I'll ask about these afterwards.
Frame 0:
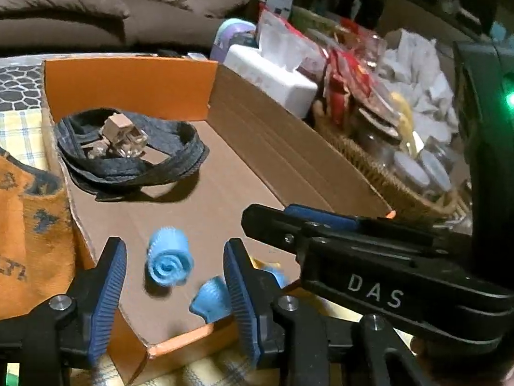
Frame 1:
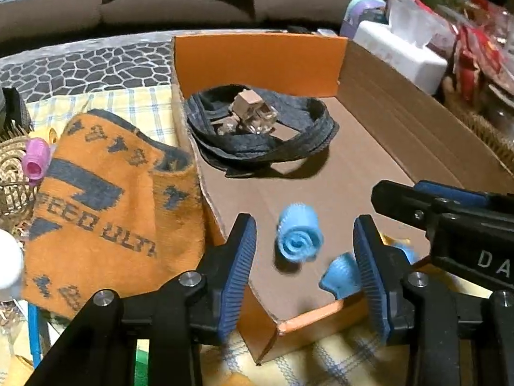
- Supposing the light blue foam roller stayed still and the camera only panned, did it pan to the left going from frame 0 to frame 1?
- Yes.
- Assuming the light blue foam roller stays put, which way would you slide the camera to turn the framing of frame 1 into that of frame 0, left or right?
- Right.
